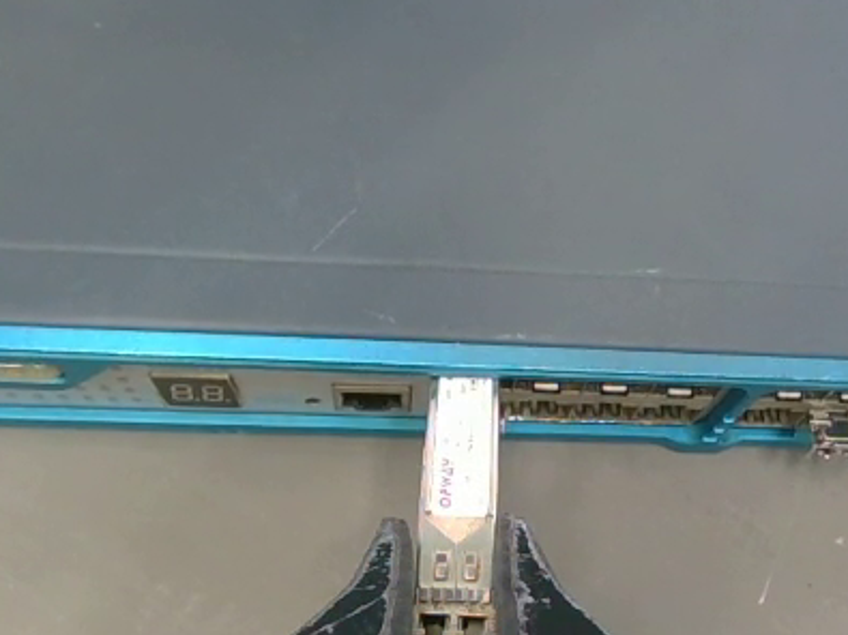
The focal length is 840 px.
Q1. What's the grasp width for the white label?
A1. About 11 mm across.

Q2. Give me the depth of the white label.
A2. 154 mm.

